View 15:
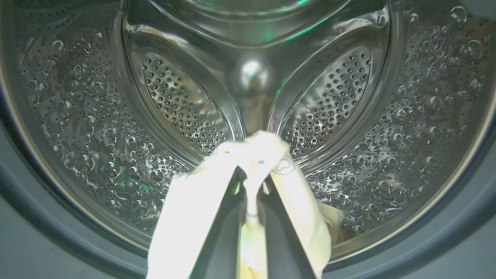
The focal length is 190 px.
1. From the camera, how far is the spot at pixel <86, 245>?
Approximately 0.167 metres
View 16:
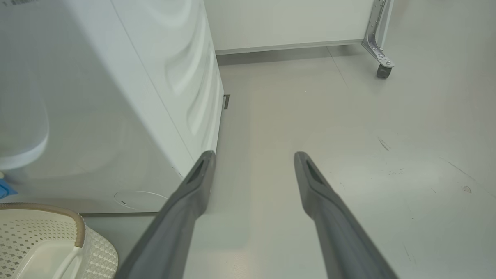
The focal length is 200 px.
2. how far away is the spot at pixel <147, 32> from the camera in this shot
Approximately 0.238 metres
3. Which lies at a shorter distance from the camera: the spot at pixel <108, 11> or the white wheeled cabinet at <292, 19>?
The spot at pixel <108, 11>
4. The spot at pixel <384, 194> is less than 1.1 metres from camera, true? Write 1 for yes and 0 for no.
1
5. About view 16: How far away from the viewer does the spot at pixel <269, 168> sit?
Approximately 0.535 metres
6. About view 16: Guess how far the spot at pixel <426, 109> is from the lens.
Approximately 0.636 metres
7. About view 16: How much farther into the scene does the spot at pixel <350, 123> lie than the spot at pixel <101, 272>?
Approximately 0.281 metres
